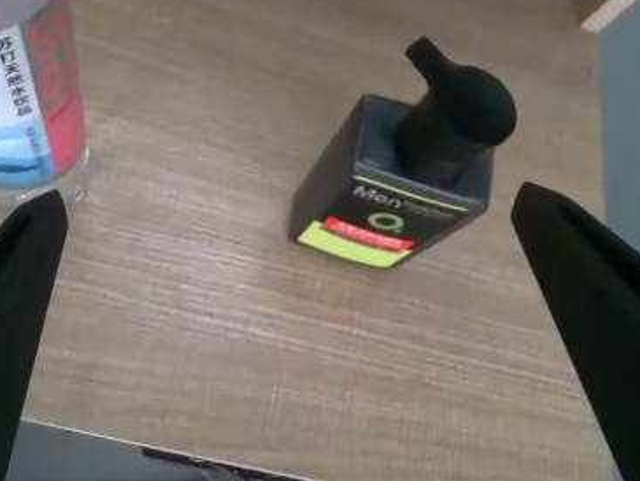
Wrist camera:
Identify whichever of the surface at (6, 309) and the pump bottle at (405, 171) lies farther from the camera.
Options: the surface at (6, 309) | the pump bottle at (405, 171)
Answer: the pump bottle at (405, 171)
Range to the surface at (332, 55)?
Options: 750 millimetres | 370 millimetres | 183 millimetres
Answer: 370 millimetres
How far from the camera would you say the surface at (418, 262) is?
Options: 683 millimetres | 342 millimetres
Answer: 342 millimetres
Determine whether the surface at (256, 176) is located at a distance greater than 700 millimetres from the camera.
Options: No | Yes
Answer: No
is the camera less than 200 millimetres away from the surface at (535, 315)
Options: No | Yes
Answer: No
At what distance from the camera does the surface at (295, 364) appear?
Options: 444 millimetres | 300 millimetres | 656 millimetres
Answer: 300 millimetres
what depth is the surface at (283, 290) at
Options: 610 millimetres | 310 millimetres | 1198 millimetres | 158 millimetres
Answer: 310 millimetres
